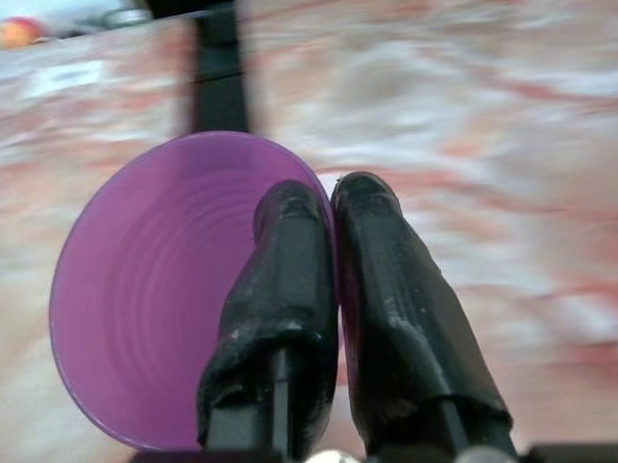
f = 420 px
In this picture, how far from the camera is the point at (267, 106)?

39.7 cm.

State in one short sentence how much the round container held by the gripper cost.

I can't tell its price from the photo.

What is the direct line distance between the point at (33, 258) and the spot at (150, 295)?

22.6 cm.

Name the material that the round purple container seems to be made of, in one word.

Plastic

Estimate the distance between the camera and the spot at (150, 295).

11.7 cm.

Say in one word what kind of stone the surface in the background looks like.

Marble

